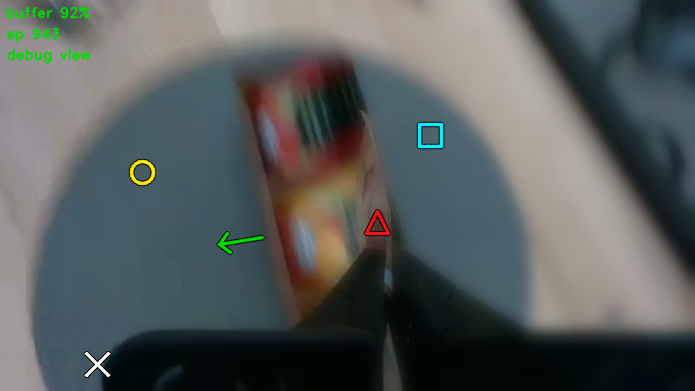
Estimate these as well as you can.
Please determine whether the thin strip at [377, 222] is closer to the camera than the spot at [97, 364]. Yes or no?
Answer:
yes
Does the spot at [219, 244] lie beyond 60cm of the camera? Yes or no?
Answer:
no
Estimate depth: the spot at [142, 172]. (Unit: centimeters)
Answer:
Looks like 27.0cm.
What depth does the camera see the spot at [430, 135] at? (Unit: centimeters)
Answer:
The spot at [430, 135] sits about 31.3cm away.
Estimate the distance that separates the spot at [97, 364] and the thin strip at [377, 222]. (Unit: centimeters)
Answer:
The distance is about 23.7cm.
